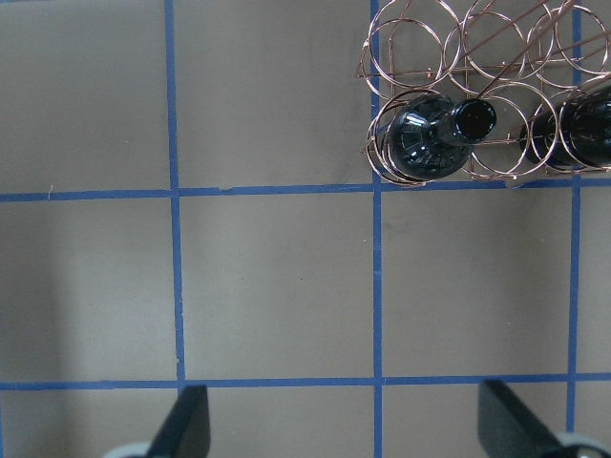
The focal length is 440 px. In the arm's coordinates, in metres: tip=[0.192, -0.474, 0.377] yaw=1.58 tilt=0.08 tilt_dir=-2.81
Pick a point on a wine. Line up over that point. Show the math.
Wine: at (433, 133)
Spot straight below the gripper: (327, 272)
Error right in the image: about 0.081 m
Error up in the image: about 0.128 m
Image right, in the arm's axes = (cos(yaw), sin(yaw)) = (cos(1.58), sin(1.58)) = (-0.009, 1.000)
Image up, in the arm's axes = (-sin(yaw), cos(yaw)) = (-1.000, -0.009)
Move = error right * image right + error up * image up = 0.081 * (-0.009, 1.000) + 0.128 * (-1.000, -0.009) = (-0.129, 0.080) m
New position = tip + move = (0.192, -0.474) + (-0.129, 0.080) = (0.063, -0.394) m
Length of the move = sqrt((-0.129)^2 + 0.080^2) = 0.152 m
Lined up to begin with (within 0.02 m)? 0.152 >= 0.02, so no
